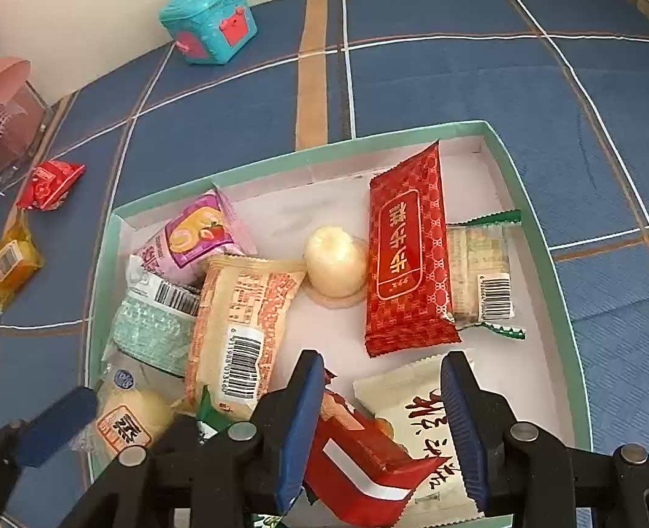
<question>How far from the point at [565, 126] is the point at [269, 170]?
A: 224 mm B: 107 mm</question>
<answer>A</answer>
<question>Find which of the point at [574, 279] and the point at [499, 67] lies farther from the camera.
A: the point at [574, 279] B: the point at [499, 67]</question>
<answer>B</answer>
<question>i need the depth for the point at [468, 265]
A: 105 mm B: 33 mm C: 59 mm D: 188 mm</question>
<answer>D</answer>
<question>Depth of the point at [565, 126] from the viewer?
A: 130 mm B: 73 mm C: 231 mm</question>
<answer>C</answer>
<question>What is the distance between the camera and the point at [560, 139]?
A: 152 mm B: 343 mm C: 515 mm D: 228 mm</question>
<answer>D</answer>
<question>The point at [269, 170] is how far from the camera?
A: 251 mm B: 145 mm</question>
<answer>A</answer>
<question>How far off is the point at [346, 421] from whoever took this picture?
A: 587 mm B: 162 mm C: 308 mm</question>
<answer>B</answer>
